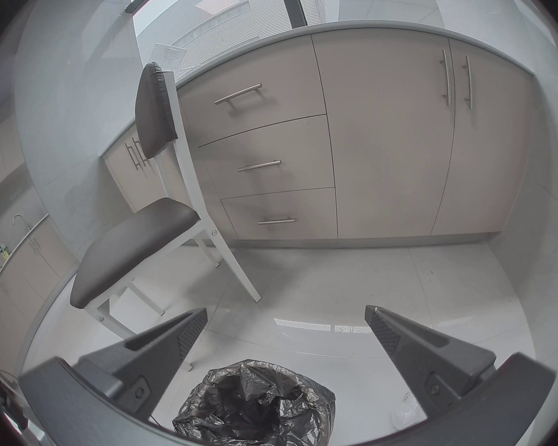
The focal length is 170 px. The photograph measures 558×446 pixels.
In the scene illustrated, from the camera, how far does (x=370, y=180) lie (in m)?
0.470

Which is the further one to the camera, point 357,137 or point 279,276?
point 279,276

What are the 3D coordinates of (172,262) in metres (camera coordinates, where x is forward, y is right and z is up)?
(0.954, -0.688, -0.250)

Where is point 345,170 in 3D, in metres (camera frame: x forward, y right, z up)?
(0.474, 0.201, 0.160)

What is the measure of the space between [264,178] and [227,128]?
0.672ft

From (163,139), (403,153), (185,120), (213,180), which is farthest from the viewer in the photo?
(213,180)

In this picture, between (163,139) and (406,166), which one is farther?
(406,166)

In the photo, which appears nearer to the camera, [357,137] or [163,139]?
[163,139]

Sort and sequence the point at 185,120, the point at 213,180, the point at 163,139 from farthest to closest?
the point at 213,180
the point at 185,120
the point at 163,139

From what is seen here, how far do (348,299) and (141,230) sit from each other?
2.206 feet

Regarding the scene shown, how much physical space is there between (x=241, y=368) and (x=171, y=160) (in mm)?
743

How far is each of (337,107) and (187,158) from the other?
391 millimetres

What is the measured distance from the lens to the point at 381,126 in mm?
370

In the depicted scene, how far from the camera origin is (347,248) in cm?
72.9

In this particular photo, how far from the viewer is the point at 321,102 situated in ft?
1.233

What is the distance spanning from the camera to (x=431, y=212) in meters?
0.460

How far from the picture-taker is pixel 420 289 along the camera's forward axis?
468mm

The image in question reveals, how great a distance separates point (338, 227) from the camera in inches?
23.95

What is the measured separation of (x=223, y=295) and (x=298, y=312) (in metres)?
0.334

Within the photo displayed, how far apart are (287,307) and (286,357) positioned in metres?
0.178

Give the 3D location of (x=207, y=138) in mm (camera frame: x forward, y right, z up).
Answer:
(514, -244, 290)

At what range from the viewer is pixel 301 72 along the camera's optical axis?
0.338 metres

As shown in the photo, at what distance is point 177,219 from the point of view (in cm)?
35.2
